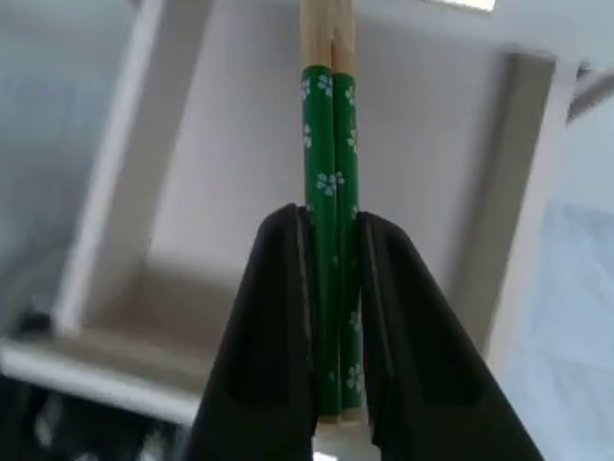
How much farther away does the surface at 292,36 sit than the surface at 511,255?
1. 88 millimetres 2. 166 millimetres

2

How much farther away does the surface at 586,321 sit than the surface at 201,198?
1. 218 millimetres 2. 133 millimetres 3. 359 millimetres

3

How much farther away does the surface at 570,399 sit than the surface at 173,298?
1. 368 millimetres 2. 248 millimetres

1

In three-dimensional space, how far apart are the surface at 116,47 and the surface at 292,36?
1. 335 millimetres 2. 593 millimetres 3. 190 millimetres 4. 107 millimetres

3

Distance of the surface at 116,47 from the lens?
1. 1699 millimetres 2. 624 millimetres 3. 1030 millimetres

2

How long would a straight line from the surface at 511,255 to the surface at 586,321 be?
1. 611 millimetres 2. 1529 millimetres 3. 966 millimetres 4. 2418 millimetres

1

